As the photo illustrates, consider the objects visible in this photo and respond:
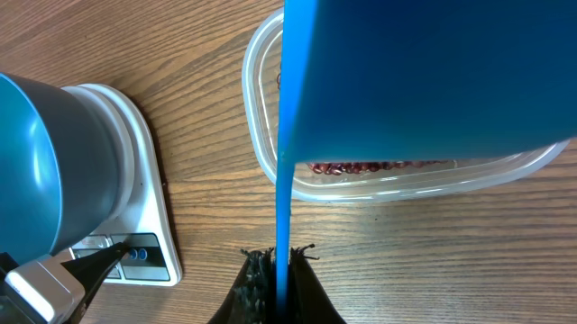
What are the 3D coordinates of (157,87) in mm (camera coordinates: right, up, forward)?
(-129, 73, 292)

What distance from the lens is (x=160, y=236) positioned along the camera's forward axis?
289 millimetres

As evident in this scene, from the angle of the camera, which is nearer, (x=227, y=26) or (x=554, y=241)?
(x=554, y=241)

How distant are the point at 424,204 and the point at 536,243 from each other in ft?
0.239

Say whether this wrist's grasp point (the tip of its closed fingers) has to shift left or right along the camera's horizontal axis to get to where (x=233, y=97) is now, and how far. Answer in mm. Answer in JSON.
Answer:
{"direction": "left", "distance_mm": 47}

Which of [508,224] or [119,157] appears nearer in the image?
[508,224]

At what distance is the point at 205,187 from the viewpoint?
28.6 cm

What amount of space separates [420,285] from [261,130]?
6.77 inches

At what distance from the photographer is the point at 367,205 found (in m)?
0.232

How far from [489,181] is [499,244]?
0.098 m

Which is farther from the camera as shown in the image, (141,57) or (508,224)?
(141,57)

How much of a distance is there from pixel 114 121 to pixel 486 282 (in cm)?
33.2

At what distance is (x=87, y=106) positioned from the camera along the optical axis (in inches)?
10.16

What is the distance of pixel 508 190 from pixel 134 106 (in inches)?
12.68

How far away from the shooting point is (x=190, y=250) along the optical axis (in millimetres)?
304

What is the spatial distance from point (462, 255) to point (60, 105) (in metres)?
0.327

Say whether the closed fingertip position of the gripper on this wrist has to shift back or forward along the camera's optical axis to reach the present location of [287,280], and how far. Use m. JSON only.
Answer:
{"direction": "back", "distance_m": 0.019}

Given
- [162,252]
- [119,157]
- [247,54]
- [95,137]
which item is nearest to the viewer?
[247,54]

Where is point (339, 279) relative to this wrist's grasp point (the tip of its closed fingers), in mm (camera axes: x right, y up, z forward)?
(46, -66, 153)

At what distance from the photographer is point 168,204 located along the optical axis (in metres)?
0.306

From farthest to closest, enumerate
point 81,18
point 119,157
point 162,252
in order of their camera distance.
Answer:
point 81,18, point 162,252, point 119,157

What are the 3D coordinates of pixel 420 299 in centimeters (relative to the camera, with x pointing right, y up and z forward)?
(10.5, -10.8, 22.6)

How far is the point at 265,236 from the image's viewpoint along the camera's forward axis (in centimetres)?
26.9

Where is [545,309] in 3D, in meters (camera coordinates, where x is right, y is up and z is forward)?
(0.176, -0.101, 0.197)

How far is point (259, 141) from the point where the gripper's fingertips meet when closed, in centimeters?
9.7

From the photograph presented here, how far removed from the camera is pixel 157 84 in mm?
292

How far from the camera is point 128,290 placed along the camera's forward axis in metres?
0.346
